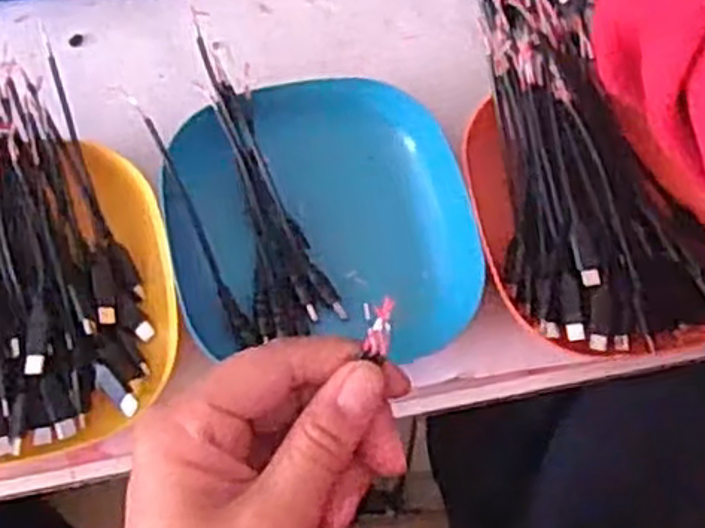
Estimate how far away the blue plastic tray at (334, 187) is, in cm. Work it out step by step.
Edge pixels: (165, 221), (476, 221)
True size: about 14.6 cm
Apparent size = 476 - 165 = 311 px
Focal length: about 960 px
Distance = focal length * true size / apparent size = 960 * 14.6 / 311 = 45.1 cm
